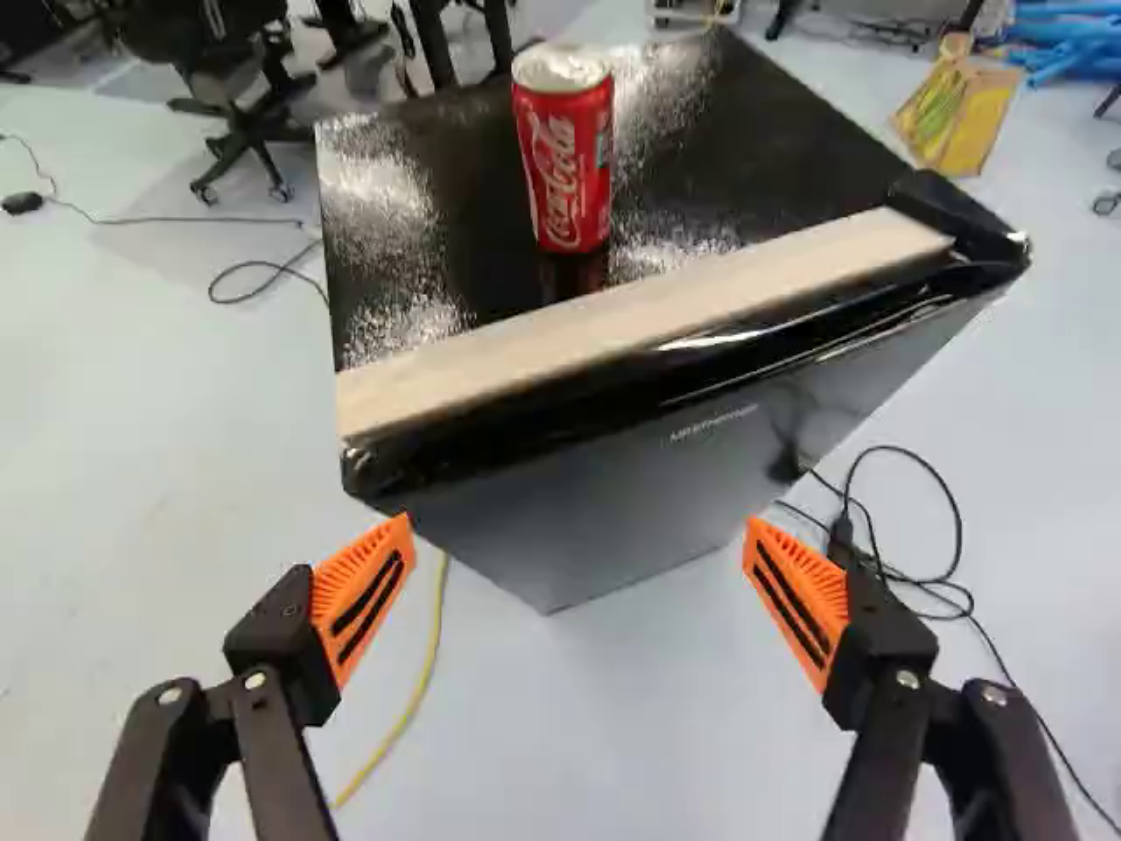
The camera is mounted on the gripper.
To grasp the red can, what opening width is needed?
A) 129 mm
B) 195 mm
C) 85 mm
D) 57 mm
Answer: D
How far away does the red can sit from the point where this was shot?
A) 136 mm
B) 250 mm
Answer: B
